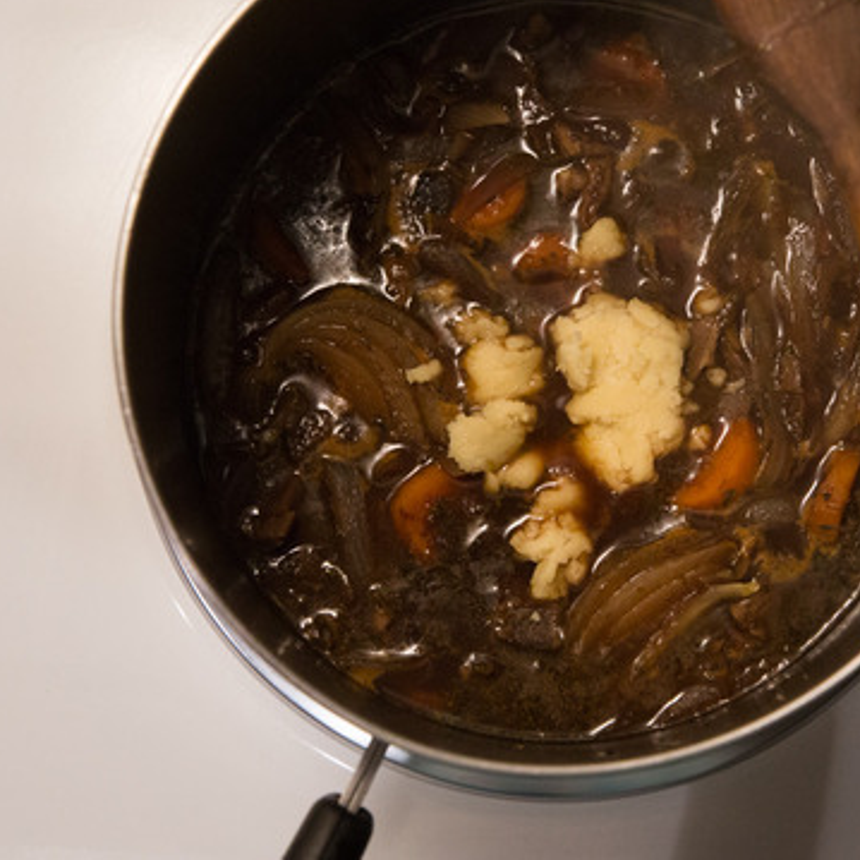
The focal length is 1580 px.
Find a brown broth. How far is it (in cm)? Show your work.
Position in the image: (384, 312)
Edge pixels: (463, 17), (636, 729)
Size in the image = sqrt((636 - 463)^2 + (729 - 17)^2) = 733 px
Actual size ≈ 17.8 cm
Distance = focal length * actual size / size in the image = 1580 * 17.8 / 733 = 38.4 cm
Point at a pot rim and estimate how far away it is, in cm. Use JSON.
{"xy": [530, 755], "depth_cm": 33.3}
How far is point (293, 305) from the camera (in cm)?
38.7
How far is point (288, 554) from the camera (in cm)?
37.5
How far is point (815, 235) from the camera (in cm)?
38.9
